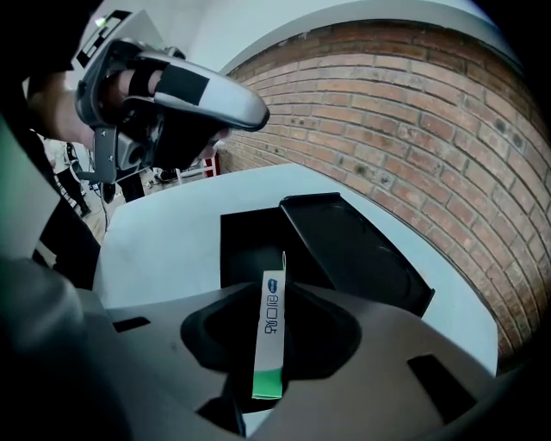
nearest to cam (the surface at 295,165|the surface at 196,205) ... The surface at 196,205.
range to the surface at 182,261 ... 19.7 centimeters.
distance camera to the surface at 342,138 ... 42.9 centimeters.
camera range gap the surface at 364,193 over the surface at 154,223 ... 18.1 centimeters.
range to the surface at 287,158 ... 70.0 centimeters.
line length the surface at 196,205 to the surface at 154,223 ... 12.0 centimeters.
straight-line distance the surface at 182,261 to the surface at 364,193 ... 59.1 centimeters.
